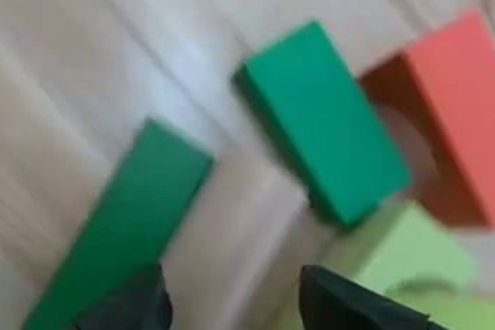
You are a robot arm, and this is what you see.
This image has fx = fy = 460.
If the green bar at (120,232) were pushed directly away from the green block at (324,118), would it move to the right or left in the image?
Left.
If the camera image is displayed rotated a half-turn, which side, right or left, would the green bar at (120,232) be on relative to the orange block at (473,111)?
Right.
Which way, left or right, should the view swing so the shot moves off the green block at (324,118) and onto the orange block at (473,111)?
Right.
